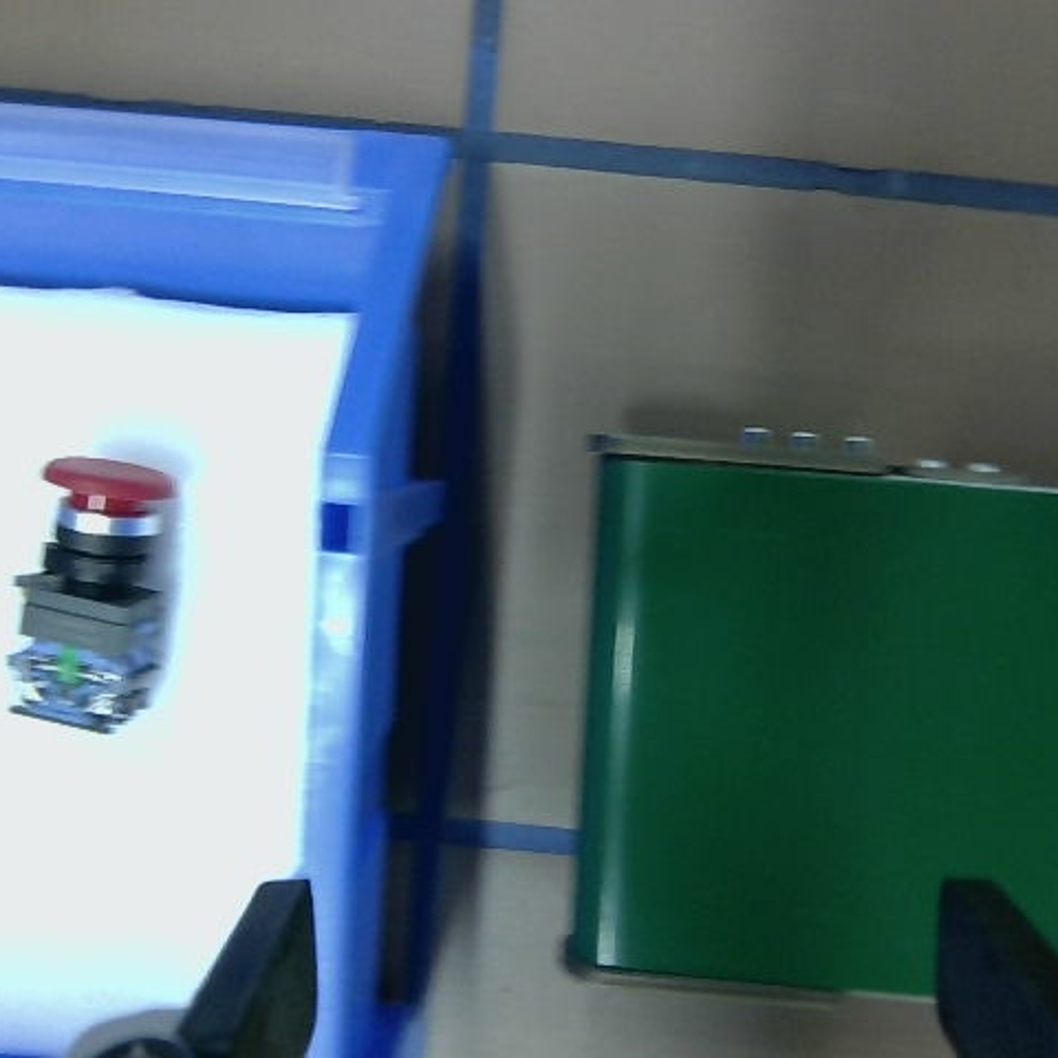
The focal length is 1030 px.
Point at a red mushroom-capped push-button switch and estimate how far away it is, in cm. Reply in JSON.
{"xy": [106, 486], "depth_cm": 31.7}
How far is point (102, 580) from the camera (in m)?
0.321
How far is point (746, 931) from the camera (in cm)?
31.5
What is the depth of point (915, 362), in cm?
36.0
